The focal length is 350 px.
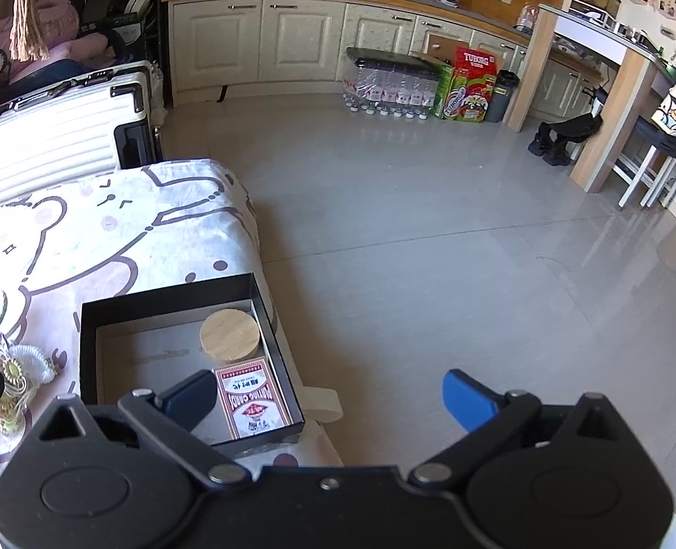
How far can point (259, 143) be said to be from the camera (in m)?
1.041

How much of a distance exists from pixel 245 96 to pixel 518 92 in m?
1.318

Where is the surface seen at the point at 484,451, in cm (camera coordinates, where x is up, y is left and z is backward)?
(-3.6, -3.0, -6.0)

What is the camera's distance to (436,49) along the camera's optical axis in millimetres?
1345

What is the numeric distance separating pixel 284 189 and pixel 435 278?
438mm

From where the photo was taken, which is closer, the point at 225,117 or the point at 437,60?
the point at 225,117

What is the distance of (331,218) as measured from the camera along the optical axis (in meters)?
0.822

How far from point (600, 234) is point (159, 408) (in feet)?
4.576

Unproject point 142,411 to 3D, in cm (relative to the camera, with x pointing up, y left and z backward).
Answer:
(-3.3, 4.7, -7.1)

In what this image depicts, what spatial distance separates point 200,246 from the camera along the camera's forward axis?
1.538 ft

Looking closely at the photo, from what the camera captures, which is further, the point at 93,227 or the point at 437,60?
the point at 437,60

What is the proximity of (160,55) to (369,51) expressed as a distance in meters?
0.851

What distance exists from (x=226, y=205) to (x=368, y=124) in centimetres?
89.2

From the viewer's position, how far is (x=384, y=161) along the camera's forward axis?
1.054 meters

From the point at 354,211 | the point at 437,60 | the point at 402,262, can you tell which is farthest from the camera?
the point at 437,60

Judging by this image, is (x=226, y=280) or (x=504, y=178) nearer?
(x=226, y=280)

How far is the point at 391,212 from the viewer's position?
0.874 m

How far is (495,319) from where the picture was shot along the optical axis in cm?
68.1

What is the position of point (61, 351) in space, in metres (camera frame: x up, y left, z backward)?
(-0.090, 0.334, -0.321)

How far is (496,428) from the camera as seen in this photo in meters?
0.068

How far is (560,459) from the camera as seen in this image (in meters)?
0.051

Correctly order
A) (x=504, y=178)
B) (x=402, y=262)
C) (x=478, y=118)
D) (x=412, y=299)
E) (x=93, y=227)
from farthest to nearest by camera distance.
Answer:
(x=478, y=118) > (x=504, y=178) > (x=402, y=262) > (x=412, y=299) > (x=93, y=227)

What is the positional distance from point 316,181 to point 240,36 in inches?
30.72
